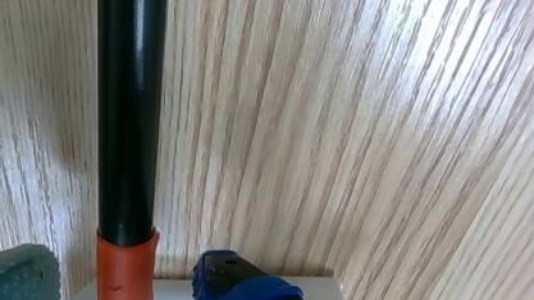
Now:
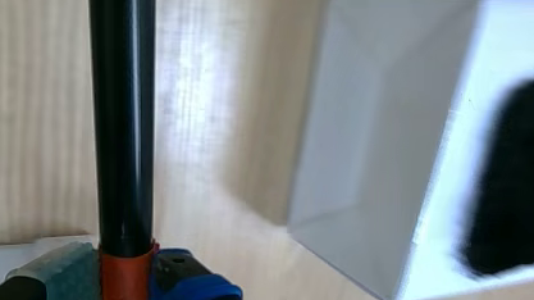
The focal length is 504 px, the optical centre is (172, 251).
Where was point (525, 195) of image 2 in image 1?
out of view
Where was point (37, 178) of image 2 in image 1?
[274, 197]
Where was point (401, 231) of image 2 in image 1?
out of view
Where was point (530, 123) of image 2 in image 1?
out of view
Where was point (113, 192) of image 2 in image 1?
on the gripper
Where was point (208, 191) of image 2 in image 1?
out of view
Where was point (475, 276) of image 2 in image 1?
out of view
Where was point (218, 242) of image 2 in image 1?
[520, 297]
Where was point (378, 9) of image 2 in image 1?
out of view
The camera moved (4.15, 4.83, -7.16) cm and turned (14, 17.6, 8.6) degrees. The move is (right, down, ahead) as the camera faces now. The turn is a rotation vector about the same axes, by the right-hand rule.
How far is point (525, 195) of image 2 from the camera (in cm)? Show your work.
Same point in image 1: out of view, so can't triangulate
Depth by eye ≈ 18.0 cm
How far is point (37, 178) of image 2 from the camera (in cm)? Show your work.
Same point in image 1: (274, 197)
Lens distortion: small
Corrected for the turn = (274, 197) rotated by (-14, -17.6, -8.6) degrees = (118, 318)
Disparity in y = 318 - 178 = 140 px
Pixels from centre = 318 - 251 = 67 px
Depth = (focal length · move down - pixels from centre · move ahead) / disparity = (504 · 4.83 - 67 · (-7.16)) / 140 = (2434.32 - (-479.72)) / 140 = 2914.04 / 140 = 20.8 cm
